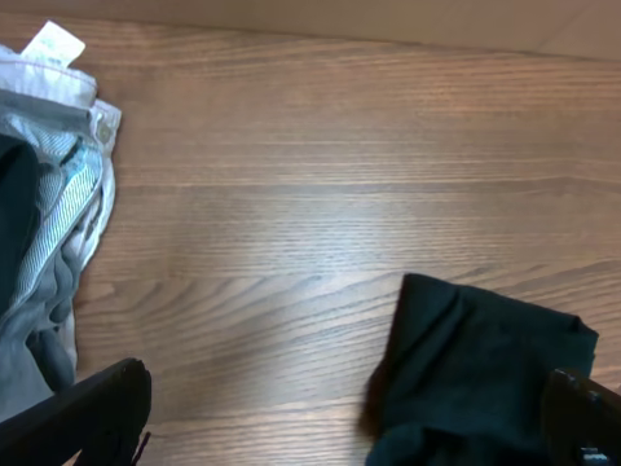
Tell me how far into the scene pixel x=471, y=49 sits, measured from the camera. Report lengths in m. 0.477 metres
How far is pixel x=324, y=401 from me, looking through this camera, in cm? 40.2 centimetres
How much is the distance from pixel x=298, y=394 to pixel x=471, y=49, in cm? 42.6 centimetres
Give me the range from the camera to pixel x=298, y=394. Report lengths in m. 0.400 metres
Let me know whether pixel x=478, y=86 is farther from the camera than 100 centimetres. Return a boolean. false
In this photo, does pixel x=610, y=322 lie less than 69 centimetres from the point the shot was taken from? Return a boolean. true
